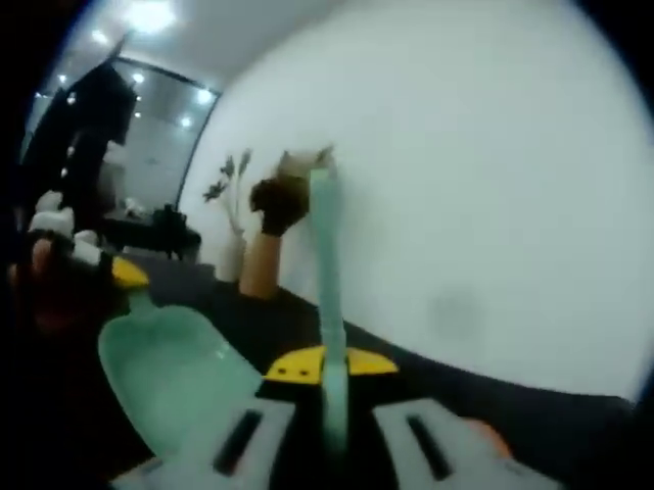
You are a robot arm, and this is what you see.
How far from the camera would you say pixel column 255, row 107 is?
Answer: About 0.932 m.
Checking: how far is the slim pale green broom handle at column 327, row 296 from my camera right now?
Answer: About 0.082 m.
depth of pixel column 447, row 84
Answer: About 0.346 m.
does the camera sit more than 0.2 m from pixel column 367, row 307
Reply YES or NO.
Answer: YES.
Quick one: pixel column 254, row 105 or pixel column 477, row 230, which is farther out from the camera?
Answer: Pixel column 254, row 105.
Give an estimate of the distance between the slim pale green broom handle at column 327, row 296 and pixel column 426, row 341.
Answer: About 0.335 m.
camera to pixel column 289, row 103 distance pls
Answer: About 0.720 m.
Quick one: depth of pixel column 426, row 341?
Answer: About 0.332 m.
